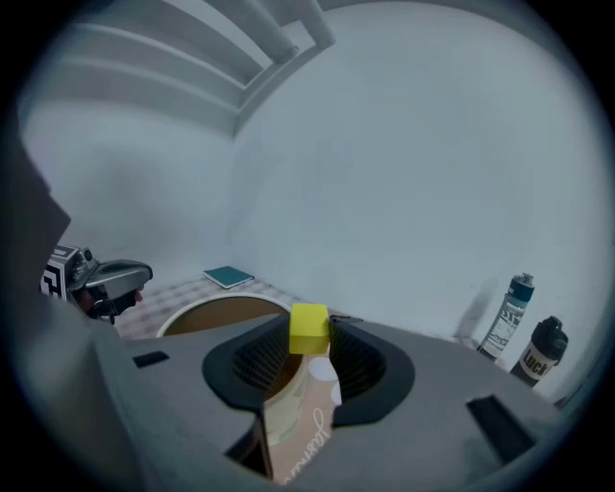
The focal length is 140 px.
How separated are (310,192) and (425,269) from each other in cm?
42.6

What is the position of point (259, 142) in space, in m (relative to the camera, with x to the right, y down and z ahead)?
(-0.217, -0.440, 0.536)

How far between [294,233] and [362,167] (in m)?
0.314

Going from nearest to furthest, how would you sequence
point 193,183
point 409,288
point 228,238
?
point 409,288, point 193,183, point 228,238

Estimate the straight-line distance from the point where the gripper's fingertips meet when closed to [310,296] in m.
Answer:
0.445

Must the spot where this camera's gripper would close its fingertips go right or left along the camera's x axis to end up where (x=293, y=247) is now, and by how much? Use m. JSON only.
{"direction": "left", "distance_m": 0.053}

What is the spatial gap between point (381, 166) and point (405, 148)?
8.9 cm

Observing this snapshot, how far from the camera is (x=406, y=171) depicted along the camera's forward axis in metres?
0.332

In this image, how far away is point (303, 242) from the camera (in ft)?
1.668

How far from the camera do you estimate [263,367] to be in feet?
0.216

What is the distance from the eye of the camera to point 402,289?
0.382 m

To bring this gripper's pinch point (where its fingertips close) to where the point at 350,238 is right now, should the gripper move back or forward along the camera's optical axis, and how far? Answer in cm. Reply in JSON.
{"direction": "forward", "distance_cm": 32.7}

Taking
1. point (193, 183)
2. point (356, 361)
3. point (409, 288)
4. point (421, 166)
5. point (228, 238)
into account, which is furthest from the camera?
point (228, 238)

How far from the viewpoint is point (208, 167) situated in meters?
0.553

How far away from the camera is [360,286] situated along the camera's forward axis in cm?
43.8

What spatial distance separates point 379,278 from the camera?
40.9 centimetres

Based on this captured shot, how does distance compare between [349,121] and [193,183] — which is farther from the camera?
[193,183]

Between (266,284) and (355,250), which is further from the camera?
(266,284)

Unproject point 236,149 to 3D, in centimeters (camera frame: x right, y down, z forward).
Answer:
(-36.5, -47.4, 60.5)

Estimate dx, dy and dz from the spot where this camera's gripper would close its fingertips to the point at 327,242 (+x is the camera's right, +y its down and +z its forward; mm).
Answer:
(64, -57, 362)

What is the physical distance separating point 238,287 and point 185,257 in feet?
0.975

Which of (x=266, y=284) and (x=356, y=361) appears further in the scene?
(x=266, y=284)

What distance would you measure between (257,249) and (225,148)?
0.547 metres

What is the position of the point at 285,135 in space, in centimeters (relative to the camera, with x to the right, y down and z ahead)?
(-9.2, -41.5, 47.7)

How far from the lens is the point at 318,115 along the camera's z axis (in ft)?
1.346

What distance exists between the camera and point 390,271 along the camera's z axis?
392 mm

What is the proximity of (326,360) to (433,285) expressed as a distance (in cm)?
36.2
